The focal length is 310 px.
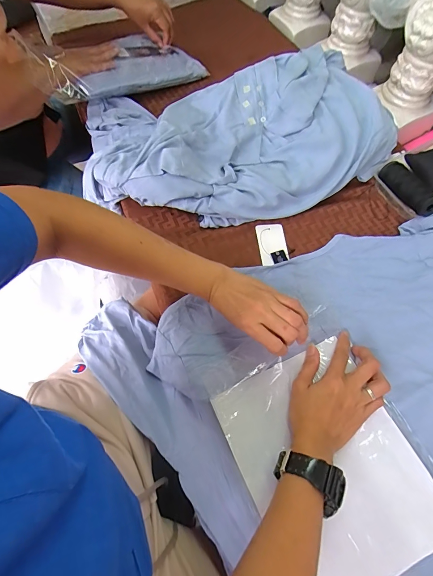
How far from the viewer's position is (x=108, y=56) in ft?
2.10

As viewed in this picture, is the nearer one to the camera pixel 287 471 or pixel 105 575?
pixel 105 575

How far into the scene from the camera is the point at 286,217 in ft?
1.75

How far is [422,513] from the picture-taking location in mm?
361

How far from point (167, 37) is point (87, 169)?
1.496 ft

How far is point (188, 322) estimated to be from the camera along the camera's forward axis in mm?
469

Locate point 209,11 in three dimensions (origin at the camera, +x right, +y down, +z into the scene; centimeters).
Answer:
(-2.0, -73.7, 83.1)

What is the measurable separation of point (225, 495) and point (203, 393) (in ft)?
0.43

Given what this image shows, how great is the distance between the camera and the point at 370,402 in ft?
1.30

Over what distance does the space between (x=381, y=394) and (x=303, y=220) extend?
0.968 feet

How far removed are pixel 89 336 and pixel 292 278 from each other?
0.37 metres

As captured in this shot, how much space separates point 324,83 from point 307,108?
6.2 centimetres

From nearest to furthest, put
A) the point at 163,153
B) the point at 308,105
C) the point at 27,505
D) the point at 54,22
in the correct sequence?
the point at 27,505
the point at 163,153
the point at 308,105
the point at 54,22

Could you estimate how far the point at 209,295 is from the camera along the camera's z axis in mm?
411

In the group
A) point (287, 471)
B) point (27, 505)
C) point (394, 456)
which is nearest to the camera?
point (27, 505)

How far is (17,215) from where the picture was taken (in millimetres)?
299

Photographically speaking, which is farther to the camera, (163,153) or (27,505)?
(163,153)

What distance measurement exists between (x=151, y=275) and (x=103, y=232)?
0.261 feet

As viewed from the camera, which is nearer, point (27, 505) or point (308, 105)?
point (27, 505)

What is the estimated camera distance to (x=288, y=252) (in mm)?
516

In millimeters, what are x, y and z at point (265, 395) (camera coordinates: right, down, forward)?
(64, 141, 407)

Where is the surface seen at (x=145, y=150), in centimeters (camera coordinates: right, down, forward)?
(-11.7, -22.8, 51.6)

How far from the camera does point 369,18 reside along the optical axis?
2.207 feet
